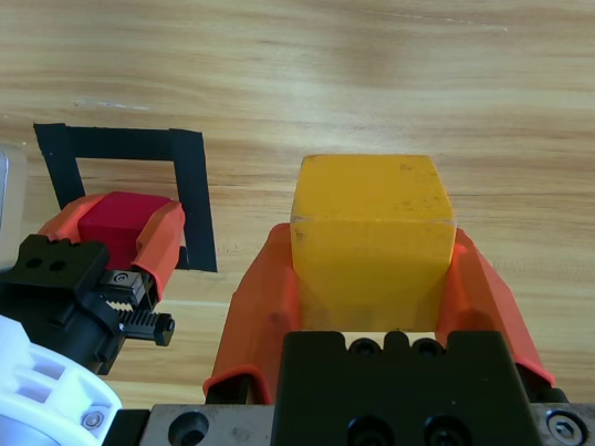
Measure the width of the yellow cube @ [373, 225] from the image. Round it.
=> 4 centimeters
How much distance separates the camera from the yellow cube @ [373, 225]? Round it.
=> 11 centimeters
